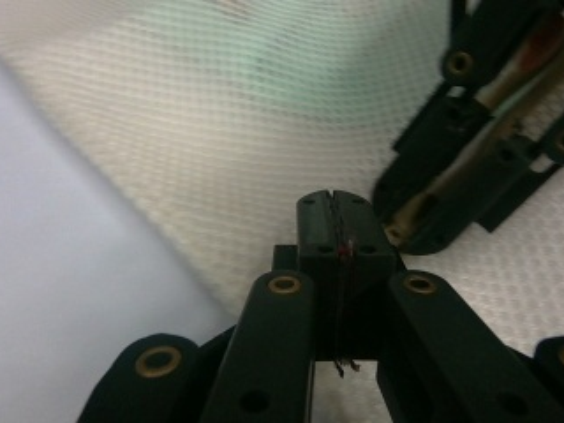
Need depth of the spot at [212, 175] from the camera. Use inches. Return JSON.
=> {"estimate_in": 5.5}
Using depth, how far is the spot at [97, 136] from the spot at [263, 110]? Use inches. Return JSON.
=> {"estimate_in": 2.5}
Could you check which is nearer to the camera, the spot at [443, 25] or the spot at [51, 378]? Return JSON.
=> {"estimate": "spot at [51, 378]"}
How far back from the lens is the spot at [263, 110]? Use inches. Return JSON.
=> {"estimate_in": 6.0}
